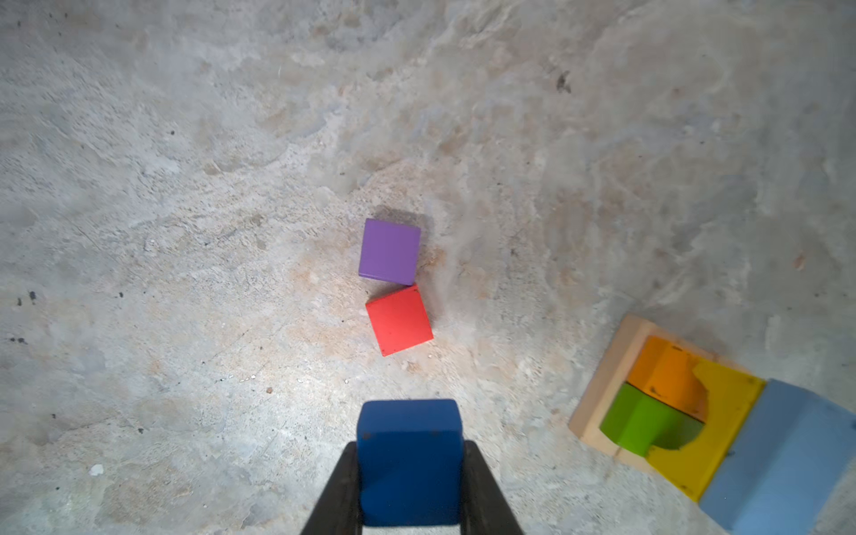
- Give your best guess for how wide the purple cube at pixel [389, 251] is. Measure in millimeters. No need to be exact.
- about 31 millimeters
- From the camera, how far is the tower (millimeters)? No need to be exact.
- about 159 millimeters
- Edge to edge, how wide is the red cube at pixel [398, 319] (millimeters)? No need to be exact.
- about 30 millimeters
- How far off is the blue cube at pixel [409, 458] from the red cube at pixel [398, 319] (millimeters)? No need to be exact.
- about 86 millimeters
